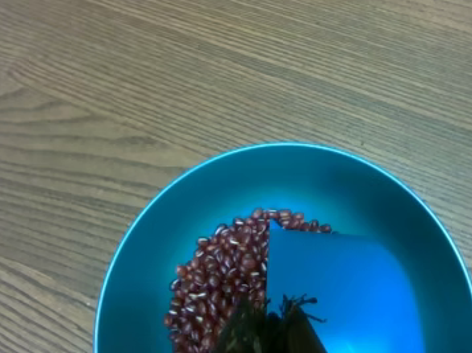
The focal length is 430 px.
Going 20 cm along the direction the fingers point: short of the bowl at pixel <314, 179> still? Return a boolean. False
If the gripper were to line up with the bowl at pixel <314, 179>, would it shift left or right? Right.
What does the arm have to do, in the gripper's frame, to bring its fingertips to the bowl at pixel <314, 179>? 1.8 cm right; 3.0 cm down; 13.7 cm forward.
